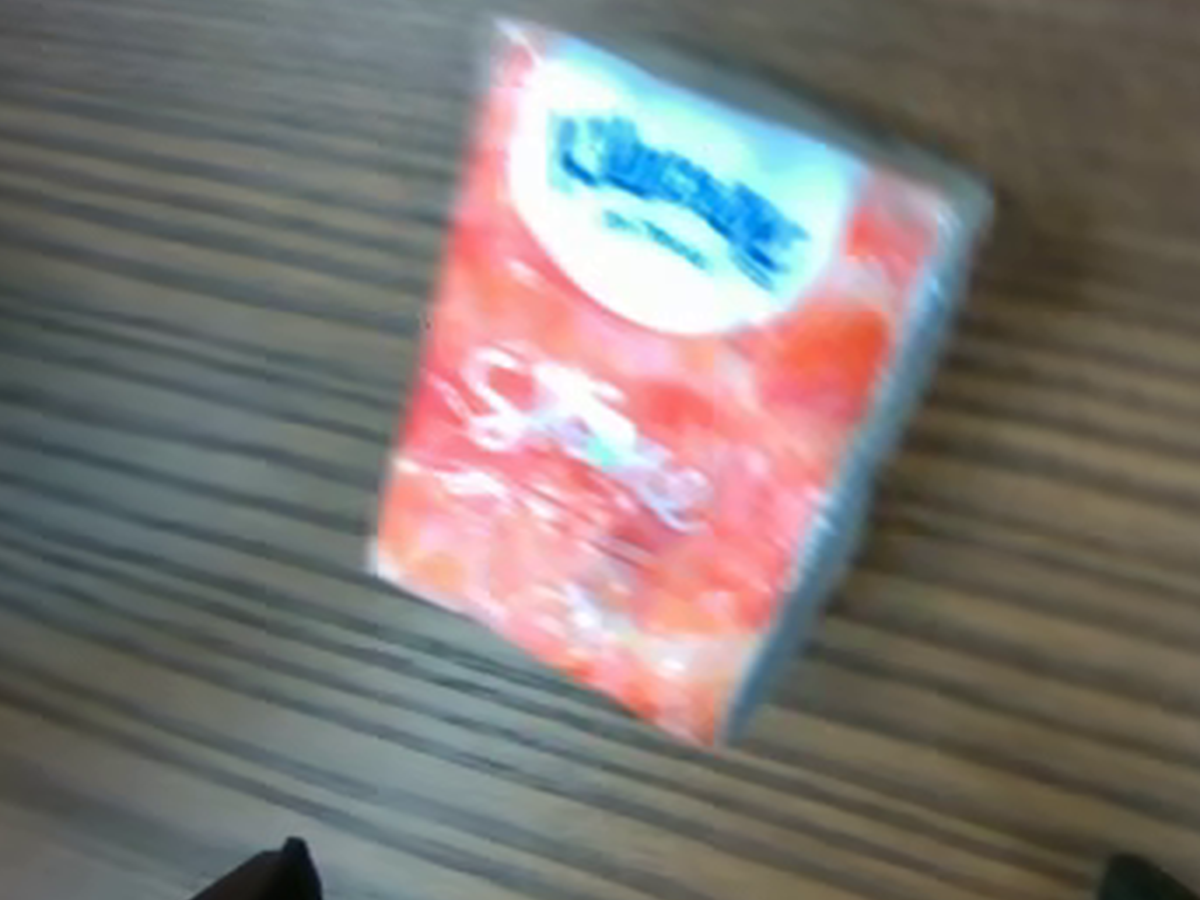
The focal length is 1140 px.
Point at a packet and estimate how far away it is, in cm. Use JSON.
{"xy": [708, 250], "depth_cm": 11.9}
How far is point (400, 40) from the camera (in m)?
0.15
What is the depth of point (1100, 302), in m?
0.13
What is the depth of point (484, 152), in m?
0.12
